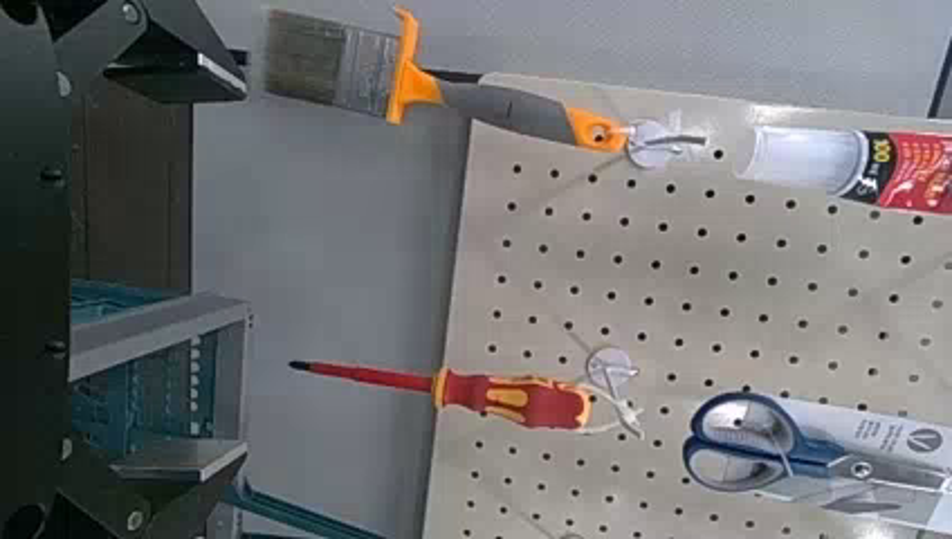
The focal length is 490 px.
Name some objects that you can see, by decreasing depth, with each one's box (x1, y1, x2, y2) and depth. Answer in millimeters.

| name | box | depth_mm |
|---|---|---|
| beige pegboard | [424, 76, 952, 539] | 370 |
| orange gray paintbrush | [263, 9, 629, 153] | 315 |
| red yellow screwdriver | [290, 362, 591, 429] | 306 |
| blue handled scissors | [683, 393, 950, 492] | 302 |

